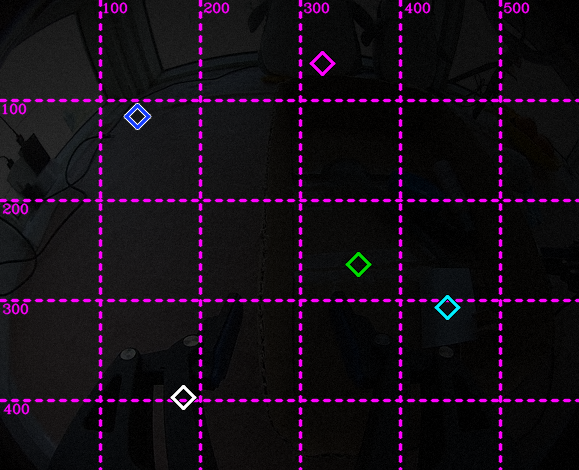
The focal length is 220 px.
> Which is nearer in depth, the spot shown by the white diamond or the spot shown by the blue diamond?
the spot shown by the white diamond
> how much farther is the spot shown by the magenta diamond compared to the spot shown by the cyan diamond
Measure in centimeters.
17.3 centimetres
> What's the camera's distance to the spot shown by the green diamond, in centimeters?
14.1 centimetres
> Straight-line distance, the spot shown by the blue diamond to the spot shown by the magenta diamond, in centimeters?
33.9 centimetres
